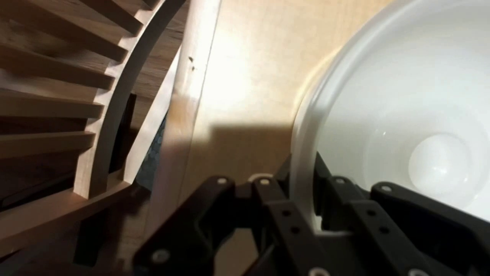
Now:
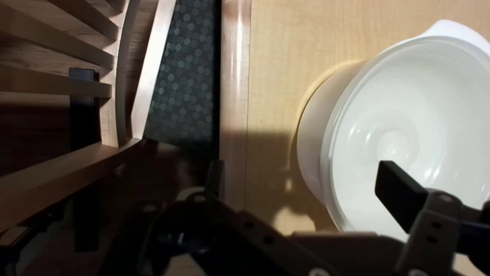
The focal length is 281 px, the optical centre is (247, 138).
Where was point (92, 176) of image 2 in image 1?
[28, 240]
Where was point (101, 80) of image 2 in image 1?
[86, 128]
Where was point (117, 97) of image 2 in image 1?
[101, 145]
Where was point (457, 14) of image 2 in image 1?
out of view
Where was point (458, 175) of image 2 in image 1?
out of view
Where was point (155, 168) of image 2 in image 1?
hidden
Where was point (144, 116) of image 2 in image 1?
[139, 161]
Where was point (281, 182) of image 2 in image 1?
out of view
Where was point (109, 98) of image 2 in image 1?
[89, 147]
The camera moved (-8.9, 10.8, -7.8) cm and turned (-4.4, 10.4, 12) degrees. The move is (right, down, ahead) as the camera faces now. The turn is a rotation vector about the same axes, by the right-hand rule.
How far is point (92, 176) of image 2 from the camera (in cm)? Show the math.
Match in image 1: (28, 240)
Lens distortion: small
Corrected for the turn = (28, 240) rotated by (4.4, -10.4, -12) degrees = (-28, 286)
Parallax in x = -28 − 92 = -120 px
Pixels from centre = -28 − 247 = -275 px
Depth = (focal length × move right − pixels from centre × move ahead) / parallax = (281 × (-8.9) − (-275) × (-7.8)) / (-120) = (-2500.9 − 2145) / (-120) = -4645.9 / (-120) = 38.7 cm
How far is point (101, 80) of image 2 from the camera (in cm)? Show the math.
Match in image 1: (86, 128)
Lens distortion: small
Corrected for the turn = (86, 128) rotated by (4.4, -10.4, -12) degrees = (9, 148)
Parallax in x = 9 − 101 = -92 px
Pixels from centre = 9 − 247 = -238 px
Depth = (focal length × move right − pixels from centre × move ahead) / parallax = (281 × (-8.9) − (-238) × (-7.8)) / (-92) = (-2500.9 − 1856.4) / (-92) = -4357.3 / (-92) = 47.4 cm
